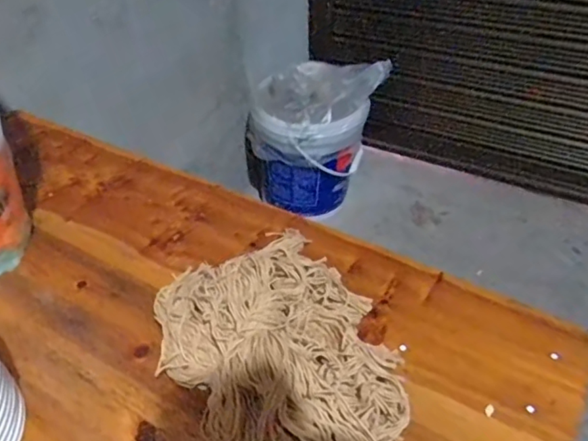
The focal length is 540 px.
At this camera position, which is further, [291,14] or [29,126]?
[291,14]

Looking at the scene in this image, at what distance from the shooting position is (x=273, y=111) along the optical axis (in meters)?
1.412

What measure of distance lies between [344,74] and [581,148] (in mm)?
663

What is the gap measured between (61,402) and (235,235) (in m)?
0.250

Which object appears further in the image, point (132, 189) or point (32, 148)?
point (32, 148)

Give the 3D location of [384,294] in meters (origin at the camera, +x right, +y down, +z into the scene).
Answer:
(0.088, 0.073, 0.533)

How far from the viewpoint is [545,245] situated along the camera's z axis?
1524 millimetres

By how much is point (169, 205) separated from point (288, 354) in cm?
29.0

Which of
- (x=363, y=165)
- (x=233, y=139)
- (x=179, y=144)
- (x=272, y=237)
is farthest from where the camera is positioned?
(x=363, y=165)

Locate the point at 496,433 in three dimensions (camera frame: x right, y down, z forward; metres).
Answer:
(0.158, 0.167, 0.431)

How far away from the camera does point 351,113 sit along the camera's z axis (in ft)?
4.604

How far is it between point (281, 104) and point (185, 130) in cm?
26.6

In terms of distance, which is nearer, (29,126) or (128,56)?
(29,126)

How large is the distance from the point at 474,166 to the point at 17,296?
1.489 meters

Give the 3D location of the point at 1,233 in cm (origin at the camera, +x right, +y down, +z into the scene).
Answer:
(-31.5, 1.3, 55.1)

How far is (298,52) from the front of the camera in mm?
1718

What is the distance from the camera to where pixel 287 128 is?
1386mm

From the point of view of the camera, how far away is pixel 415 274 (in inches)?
21.60

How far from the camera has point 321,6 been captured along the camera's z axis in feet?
5.445

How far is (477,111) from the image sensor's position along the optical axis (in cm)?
158.5

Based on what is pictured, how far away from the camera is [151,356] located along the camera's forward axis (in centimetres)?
48.3

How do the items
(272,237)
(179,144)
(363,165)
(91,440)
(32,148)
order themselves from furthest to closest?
(363,165), (179,144), (32,148), (272,237), (91,440)

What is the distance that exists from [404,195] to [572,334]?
121.4 centimetres
